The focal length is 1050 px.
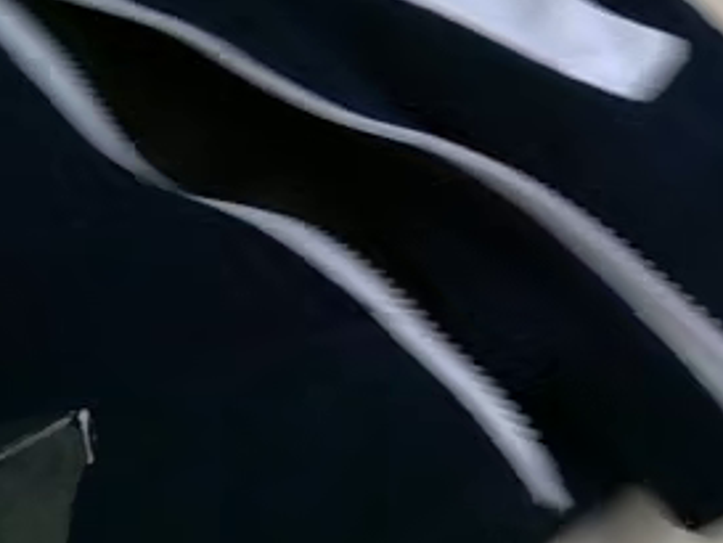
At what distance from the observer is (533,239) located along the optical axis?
7.80 inches

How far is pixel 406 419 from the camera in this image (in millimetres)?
173

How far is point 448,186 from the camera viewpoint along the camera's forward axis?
0.671 ft

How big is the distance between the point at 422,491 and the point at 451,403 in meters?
0.016

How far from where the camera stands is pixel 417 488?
169 mm

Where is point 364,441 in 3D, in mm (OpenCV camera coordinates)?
(0, 28, 170)

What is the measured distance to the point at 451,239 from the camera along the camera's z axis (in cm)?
20.5

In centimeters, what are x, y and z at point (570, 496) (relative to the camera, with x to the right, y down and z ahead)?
(3.9, 4.2, 19.4)

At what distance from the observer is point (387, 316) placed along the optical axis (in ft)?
0.610

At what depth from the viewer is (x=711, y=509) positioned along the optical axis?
0.613ft

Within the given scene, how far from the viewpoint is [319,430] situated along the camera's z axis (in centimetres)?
16.8

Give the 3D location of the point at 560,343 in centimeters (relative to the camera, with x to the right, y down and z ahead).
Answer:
(3.7, 1.4, 19.6)

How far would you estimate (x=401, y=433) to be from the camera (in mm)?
172
